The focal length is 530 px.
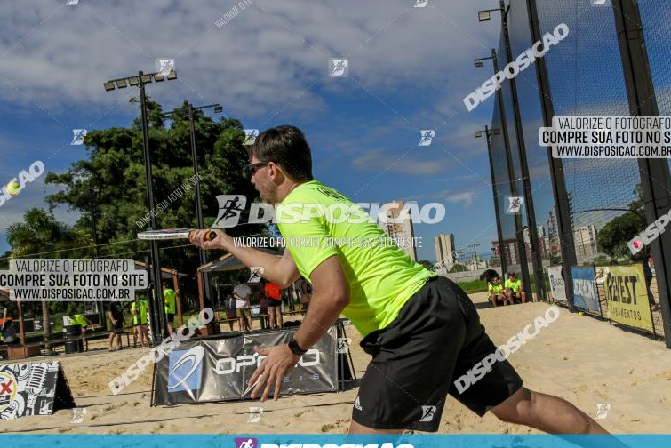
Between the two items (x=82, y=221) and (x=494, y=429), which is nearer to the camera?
(x=494, y=429)

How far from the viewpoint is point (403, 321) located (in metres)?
2.05

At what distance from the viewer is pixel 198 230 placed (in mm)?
2754

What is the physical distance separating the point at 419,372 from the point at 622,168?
24.2ft

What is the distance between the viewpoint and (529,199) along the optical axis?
16.0 meters

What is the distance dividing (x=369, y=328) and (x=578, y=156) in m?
8.79

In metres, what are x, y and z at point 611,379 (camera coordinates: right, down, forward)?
(2.81, 1.58, 5.36)

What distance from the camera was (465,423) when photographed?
14.6 feet

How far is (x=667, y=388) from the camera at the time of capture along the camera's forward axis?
485 centimetres

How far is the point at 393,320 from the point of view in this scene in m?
2.07

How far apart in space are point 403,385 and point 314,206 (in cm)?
76

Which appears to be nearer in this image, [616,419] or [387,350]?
[387,350]

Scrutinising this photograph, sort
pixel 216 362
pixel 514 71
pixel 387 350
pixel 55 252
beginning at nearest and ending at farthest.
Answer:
pixel 387 350, pixel 216 362, pixel 514 71, pixel 55 252

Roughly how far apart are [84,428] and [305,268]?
4483 mm

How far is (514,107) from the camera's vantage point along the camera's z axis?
16300 mm

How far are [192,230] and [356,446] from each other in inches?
53.4

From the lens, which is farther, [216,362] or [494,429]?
[216,362]

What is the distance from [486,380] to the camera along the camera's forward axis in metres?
2.43

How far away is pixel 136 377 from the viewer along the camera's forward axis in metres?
9.08

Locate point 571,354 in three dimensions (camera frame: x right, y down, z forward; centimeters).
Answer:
(319, 176, 709)

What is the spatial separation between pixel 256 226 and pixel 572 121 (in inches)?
936

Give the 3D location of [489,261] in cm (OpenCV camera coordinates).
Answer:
(890, 219, 3054)

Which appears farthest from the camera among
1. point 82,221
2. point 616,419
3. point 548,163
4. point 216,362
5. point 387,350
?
point 82,221
